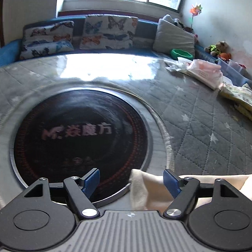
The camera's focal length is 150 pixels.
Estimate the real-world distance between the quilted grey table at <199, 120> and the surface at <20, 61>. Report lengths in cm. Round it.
162 centimeters
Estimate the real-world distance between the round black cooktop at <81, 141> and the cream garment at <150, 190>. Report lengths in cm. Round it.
12 centimeters
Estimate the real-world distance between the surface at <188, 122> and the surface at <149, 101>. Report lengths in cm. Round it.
9 centimeters
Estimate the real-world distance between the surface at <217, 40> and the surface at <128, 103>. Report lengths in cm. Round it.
212 centimeters
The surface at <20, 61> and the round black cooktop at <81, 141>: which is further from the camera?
The surface at <20, 61>
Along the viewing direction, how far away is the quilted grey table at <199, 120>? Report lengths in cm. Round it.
28 centimeters
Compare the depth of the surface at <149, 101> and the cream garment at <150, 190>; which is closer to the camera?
The cream garment at <150, 190>
